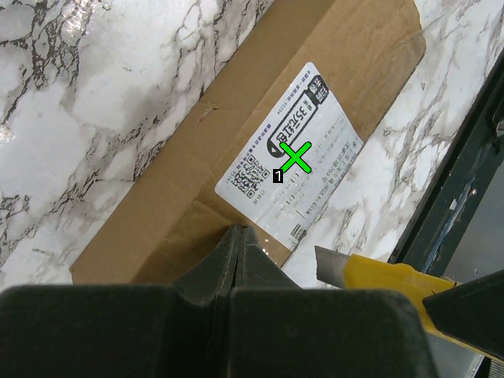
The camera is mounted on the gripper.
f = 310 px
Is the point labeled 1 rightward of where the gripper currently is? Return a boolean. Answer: true
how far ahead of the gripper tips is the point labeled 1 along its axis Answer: 3.1 cm
